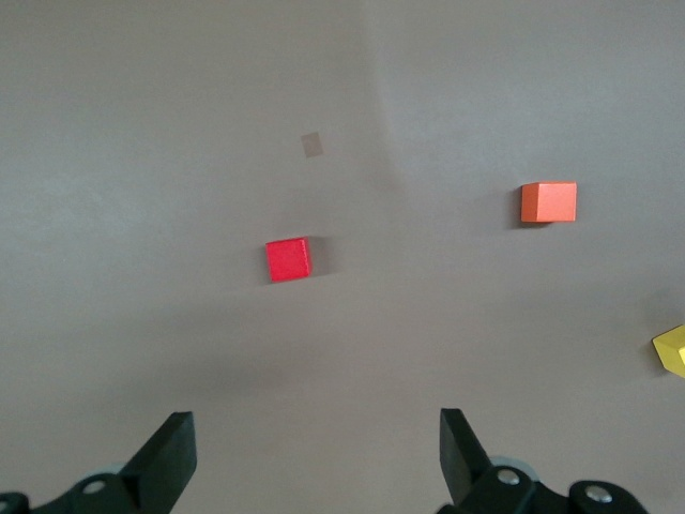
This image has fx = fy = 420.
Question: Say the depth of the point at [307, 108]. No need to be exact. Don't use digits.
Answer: Fifty-four centimetres

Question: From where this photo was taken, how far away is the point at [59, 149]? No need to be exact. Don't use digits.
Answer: Fifty-four centimetres

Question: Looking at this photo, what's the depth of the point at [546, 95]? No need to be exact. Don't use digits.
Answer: Fifty-four centimetres

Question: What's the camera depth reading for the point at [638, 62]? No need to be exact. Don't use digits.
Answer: Fifty-four centimetres

